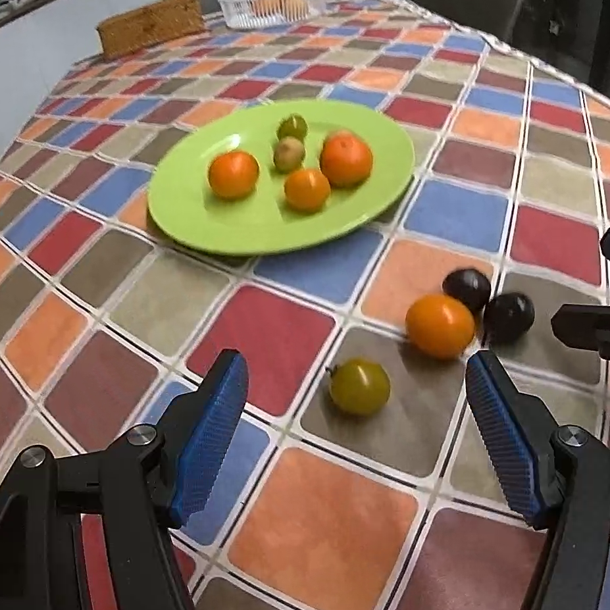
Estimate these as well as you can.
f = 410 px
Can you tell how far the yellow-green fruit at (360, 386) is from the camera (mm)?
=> 176mm
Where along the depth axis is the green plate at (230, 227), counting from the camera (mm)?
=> 273mm
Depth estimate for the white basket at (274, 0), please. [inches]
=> 27.1in
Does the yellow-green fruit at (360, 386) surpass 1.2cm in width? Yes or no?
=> Yes
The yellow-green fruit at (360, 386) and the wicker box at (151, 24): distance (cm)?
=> 93.5cm
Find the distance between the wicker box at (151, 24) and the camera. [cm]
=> 73.5cm
